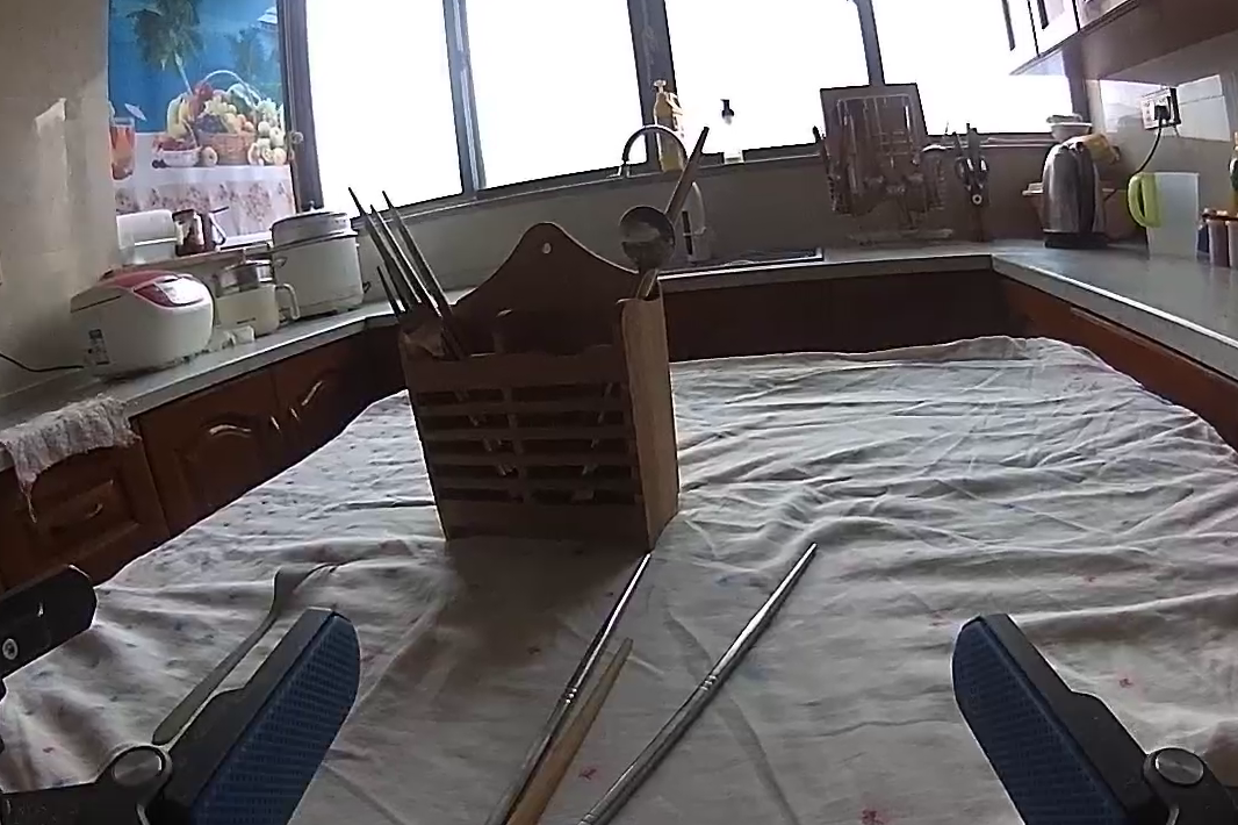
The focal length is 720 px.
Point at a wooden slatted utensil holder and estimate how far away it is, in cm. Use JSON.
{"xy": [549, 435], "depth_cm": 39.5}
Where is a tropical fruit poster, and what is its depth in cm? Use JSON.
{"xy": [194, 31], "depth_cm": 173.0}
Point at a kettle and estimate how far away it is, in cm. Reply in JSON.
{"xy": [1072, 178], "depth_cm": 124.4}
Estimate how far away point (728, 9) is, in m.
1.96
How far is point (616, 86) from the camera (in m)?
2.10
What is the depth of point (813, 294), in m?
1.39
